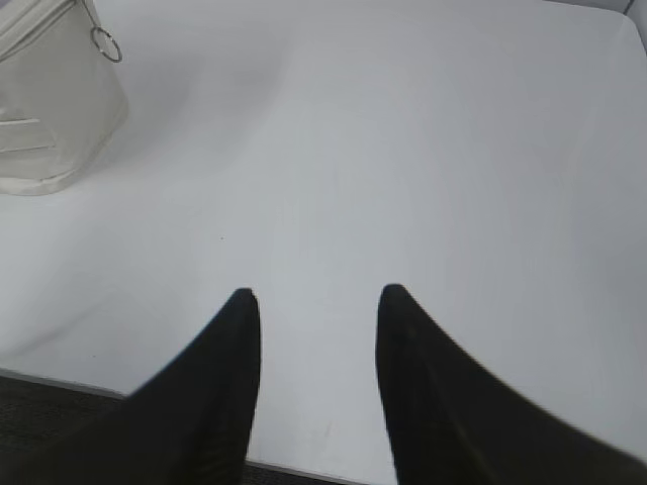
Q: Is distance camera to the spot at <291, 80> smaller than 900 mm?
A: yes
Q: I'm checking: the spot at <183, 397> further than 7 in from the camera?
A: no
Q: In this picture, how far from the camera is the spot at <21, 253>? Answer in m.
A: About 0.386 m from the camera.
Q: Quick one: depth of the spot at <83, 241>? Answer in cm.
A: I'd say 39.3 cm.
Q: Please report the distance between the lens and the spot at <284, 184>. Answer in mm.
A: I'd say 431 mm.
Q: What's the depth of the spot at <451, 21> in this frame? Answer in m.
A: 0.574 m or so.
